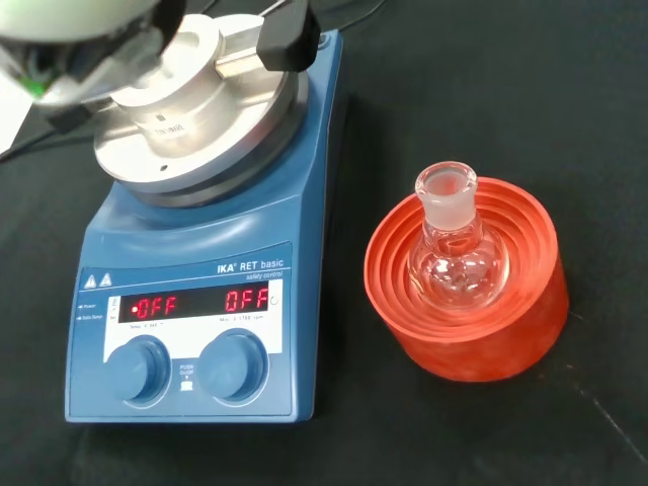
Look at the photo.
[request] which is nearer, the spot at x=517, y=397 or the blue hotplate stirrer located at x=197, y=254
[reply] the spot at x=517, y=397
[request] Quick one: depth of the spot at x=69, y=354? Roughly is fine.
[reply] approx. 38 cm
[request] how much further is the spot at x=531, y=154 than the spot at x=315, y=470 from the cam
Roughly is fine.
[reply] approx. 6 cm
[request] Tell me the distance from the viewpoint to the spot at x=265, y=258. Roughly is fine.
[reply] approx. 34 cm
[request] Camera distance of the spot at x=383, y=98? Roughly is fine.
[reply] approx. 46 cm
[request] In this picture, how far from the camera is the spot at x=98, y=124? Roughly is fine.
[reply] approx. 41 cm
